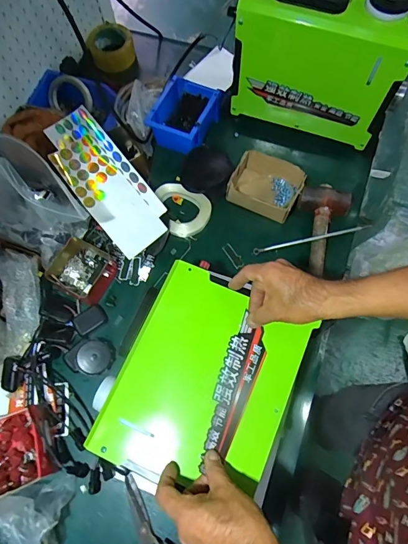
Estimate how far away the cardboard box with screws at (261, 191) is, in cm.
76.1
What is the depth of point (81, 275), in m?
0.700
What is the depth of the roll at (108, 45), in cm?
92.6
